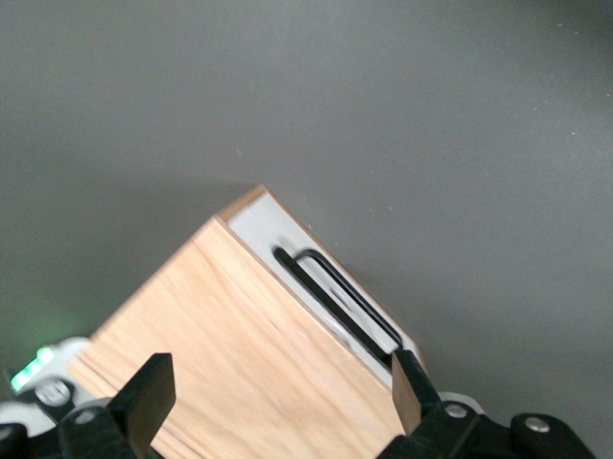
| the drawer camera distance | 0.42 metres |
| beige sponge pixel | beige sponge not found |
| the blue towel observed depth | can't see any blue towel |
